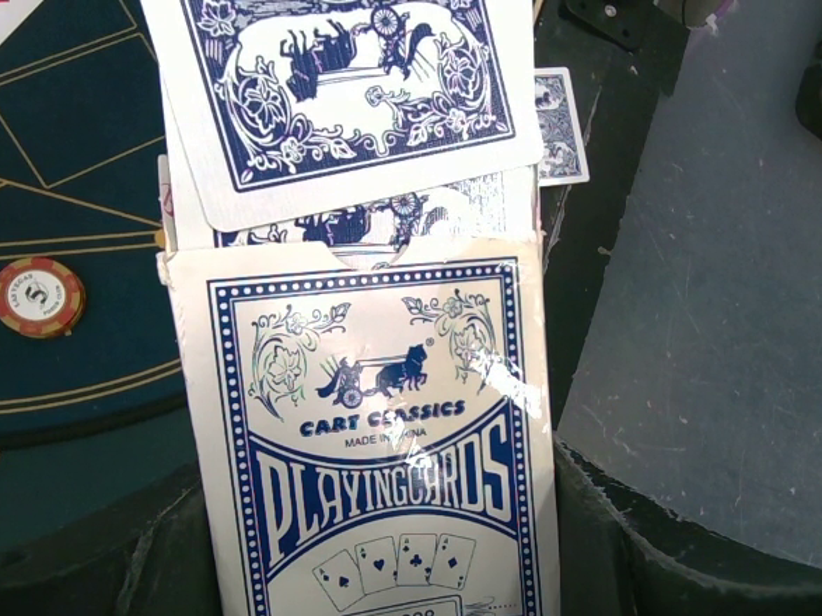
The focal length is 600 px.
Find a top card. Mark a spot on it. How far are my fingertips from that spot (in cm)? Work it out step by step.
Where the fingertips would meet: pixel (401, 440), depth: about 14.8 cm
Top card: pixel (352, 104), depth: about 10.1 cm
Ahead = object depth - fingertip depth = 10.1 - 14.8 = -4.7 cm
Right of the fingertips: about -0.6 cm
Down from the fingertips: about -6.4 cm
Distance = sqrt(ahead^2 + right^2 + down^2) = sqrt((-4.7)^2 + (-0.6)^2 + (-6.4)^2) = 8.0 cm
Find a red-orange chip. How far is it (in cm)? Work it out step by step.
Location: (38, 294)
Edges: (37, 258), (37, 338)
Apparent span = 338 - 258 = 80 px
Real span: about 4.1 cm
Distance from the camera = focal length * real span / apparent span = 600 * 4.1 / 80 = 30.8 cm
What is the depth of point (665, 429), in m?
0.449
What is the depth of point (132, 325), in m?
0.333
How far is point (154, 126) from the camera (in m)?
0.344
